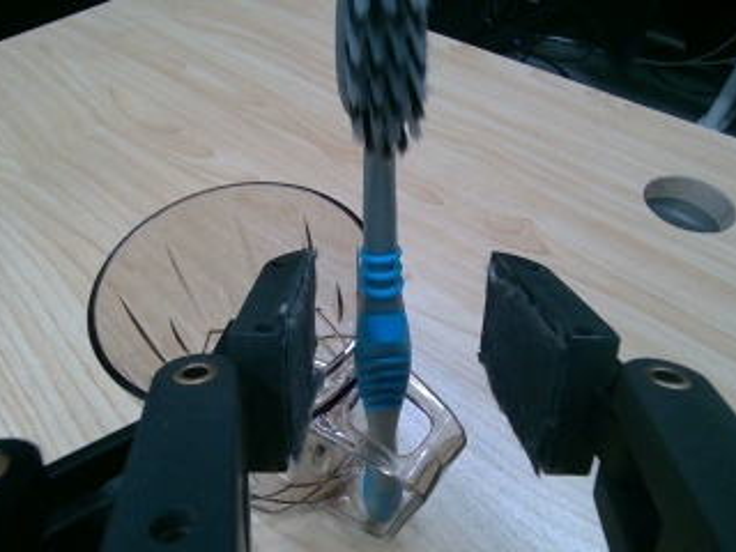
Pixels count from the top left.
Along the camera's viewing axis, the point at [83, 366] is 230 millimeters out.
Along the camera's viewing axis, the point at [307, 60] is 412 millimeters out.
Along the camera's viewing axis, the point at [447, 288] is 257 millimeters out.
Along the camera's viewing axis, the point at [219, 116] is 364 millimeters out.
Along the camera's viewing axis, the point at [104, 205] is 304 millimeters out.
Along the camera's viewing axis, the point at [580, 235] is 280 millimeters out.
